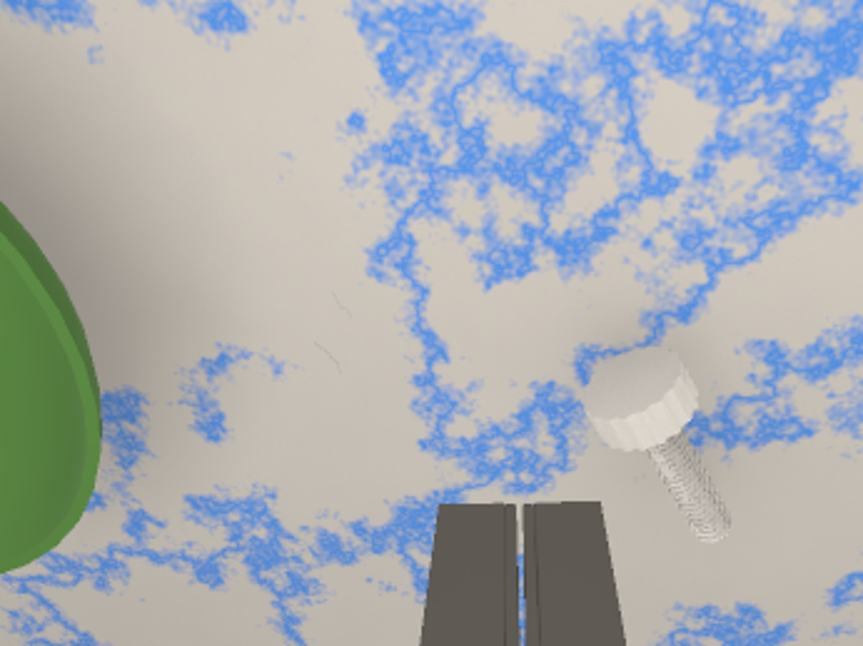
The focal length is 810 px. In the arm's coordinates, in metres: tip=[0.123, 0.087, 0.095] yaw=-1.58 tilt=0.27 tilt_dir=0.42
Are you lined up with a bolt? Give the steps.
Bolt: pixel (649, 412)
Where the gripper would land: (549, 304)
Gap right in the picture: about 0.022 m
Gap up in the picture: about -0.011 m
Picture right, in the arm's axes = (cos(yaw), sin(yaw)) = (cos(-1.58), sin(-1.58)) = (-0.009, -1.000)
Picture up, in the arm's axes = (-sin(yaw), cos(yaw)) = (1.000, -0.009)
Move = gap right * picture right + gap up * picture up = 0.022 * (-0.009, -1.000) + (-0.011) * (1.000, -0.009) = (-0.011, -0.022) m
Goal = tip + move = (0.123, 0.087) + (-0.011, -0.022) = (0.112, 0.065) m
Length of the move = sqrt((-0.011)^2 + (-0.022)^2) = 0.025 m
Lined up (within 0.02 m)? 0.025 >= 0.02, so no
